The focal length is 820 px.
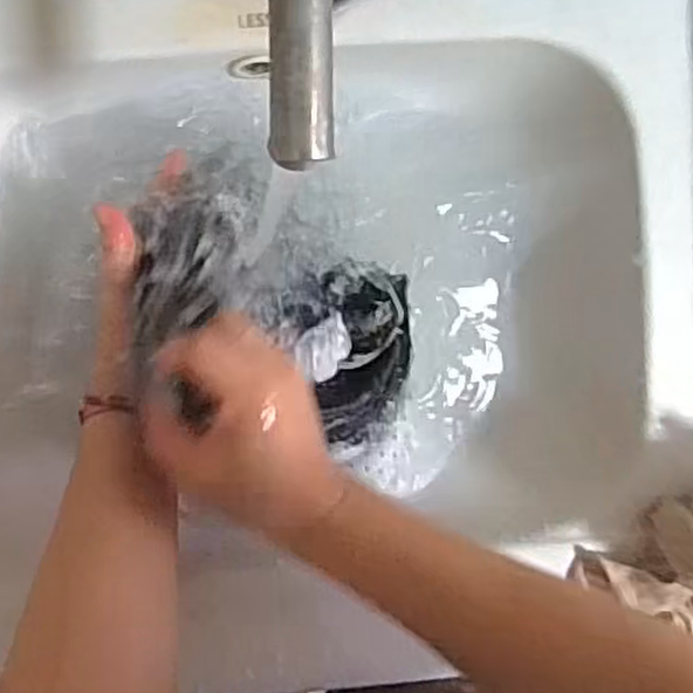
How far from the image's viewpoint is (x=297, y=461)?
0.406 m

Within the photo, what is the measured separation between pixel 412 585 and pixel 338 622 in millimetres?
100

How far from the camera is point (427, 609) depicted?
0.417 meters

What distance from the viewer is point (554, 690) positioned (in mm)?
409

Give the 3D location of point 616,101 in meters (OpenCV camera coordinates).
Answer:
(0.151, -0.144, 0.496)

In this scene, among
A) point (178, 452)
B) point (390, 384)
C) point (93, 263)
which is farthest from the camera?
point (390, 384)

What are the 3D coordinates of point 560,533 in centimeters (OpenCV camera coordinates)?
(12.1, 10.7, 54.1)

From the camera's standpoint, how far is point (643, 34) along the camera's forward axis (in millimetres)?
491

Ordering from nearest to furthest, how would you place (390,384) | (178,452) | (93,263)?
(178,452) < (93,263) < (390,384)

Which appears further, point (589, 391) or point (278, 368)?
point (589, 391)

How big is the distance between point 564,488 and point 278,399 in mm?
225

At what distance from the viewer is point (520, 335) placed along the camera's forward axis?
0.558 meters

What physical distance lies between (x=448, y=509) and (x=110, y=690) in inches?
10.25

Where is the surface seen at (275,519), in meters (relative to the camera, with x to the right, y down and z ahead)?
(-0.036, 0.080, 0.403)

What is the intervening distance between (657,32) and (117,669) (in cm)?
44.4

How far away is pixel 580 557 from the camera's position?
528 millimetres

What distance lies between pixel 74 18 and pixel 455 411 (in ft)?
1.137

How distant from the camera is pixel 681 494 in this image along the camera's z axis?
0.539 meters

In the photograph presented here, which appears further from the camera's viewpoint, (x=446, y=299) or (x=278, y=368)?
(x=446, y=299)

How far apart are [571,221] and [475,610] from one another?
0.798 ft

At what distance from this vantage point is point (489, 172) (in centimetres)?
54.3

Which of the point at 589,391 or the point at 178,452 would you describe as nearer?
the point at 178,452

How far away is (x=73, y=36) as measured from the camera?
41.4 centimetres
